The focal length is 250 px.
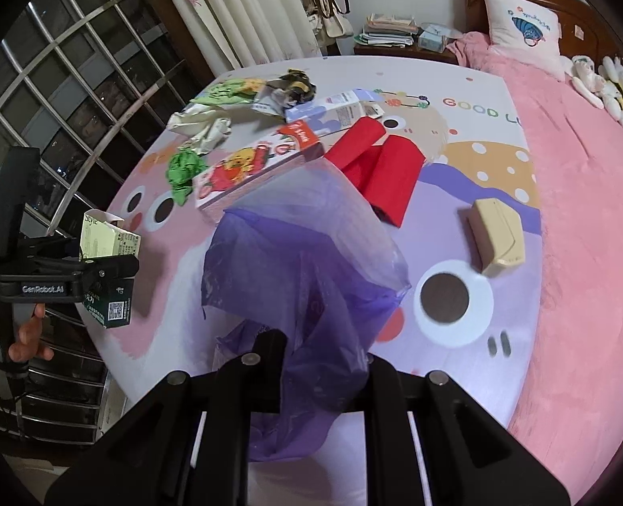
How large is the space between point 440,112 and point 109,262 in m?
0.408

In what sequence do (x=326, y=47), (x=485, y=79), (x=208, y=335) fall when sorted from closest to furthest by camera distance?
(x=208, y=335) < (x=485, y=79) < (x=326, y=47)

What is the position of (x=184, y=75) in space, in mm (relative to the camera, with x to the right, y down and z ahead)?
(-498, -691, 676)

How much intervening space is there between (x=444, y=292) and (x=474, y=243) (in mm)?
56

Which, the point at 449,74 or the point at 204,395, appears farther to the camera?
the point at 449,74

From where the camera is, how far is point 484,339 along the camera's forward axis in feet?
0.518

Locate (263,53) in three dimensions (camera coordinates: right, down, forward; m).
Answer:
(-0.168, -0.692, 0.635)

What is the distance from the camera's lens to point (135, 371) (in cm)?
21.6

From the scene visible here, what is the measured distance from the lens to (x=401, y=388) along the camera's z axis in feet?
0.214

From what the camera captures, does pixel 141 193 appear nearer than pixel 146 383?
No

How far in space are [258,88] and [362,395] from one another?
34.3cm

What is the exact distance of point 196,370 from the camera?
0.197 metres

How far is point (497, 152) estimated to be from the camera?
21.9cm

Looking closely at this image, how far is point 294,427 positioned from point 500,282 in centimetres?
20.0

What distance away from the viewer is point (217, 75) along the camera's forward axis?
0.652 meters

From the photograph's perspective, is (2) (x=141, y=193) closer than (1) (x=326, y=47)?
Yes

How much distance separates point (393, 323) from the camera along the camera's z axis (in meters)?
0.182

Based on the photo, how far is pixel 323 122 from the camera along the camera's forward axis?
266mm

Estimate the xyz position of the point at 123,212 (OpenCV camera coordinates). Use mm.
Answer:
(-344, -72, 350)

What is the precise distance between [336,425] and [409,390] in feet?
0.440

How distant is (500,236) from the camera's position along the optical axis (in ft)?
0.513

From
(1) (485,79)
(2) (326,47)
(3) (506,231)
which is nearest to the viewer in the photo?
(3) (506,231)

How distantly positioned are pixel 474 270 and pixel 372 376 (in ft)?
0.533
